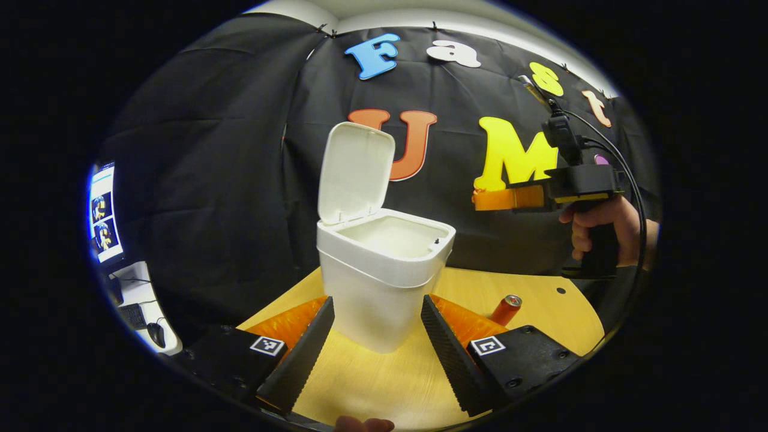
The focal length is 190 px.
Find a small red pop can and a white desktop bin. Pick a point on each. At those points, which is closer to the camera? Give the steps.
Small red pop can: pixel (507, 308), depth ≈ 33.5 cm
White desktop bin: pixel (374, 300), depth ≈ 24.6 cm
Comparison: 24.6 < 33.5
Closer to the camera: white desktop bin
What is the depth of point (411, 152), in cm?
59.2
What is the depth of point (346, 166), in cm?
29.0
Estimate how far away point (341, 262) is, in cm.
25.7
